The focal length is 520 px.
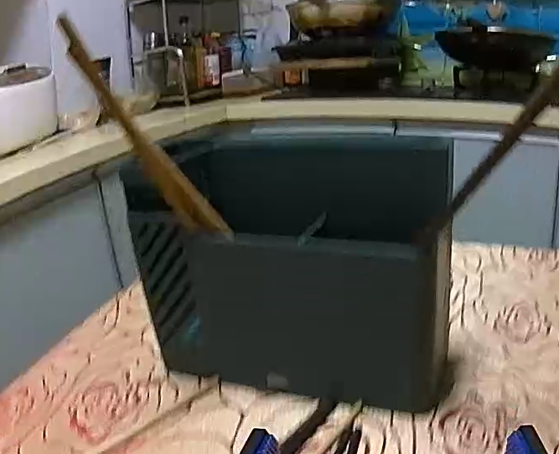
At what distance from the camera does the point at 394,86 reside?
135.5 centimetres

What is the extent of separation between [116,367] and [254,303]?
0.16 m

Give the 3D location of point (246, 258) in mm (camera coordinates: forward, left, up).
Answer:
(311, 20, -18)

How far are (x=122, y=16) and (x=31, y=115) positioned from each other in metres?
0.52

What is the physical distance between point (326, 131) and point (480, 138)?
1.170 feet

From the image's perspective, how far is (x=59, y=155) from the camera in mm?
896

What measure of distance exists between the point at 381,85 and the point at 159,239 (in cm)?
112.4

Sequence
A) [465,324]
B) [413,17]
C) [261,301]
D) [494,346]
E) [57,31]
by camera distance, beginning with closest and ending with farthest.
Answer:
[261,301], [494,346], [465,324], [57,31], [413,17]

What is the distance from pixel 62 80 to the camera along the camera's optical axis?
4.117 feet

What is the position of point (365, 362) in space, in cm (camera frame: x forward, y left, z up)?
(30.2, -5.2, -8.2)

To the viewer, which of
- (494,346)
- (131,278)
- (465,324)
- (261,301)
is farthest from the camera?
(131,278)

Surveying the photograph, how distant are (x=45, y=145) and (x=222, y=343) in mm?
975

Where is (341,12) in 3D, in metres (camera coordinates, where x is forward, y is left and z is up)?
(1.278, -0.137, 0.571)

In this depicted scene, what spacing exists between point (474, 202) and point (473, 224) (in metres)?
0.05

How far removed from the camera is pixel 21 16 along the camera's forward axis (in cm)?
124.3

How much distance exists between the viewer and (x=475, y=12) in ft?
4.73

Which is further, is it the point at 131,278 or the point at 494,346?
the point at 131,278

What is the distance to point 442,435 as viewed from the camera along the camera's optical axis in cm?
28.1

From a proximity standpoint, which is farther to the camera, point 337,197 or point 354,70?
point 354,70

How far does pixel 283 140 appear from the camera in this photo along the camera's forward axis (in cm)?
32.9

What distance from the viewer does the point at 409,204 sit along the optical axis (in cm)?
30.1

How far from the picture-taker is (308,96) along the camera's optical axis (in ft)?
4.24

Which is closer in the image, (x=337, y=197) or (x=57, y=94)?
(x=337, y=197)
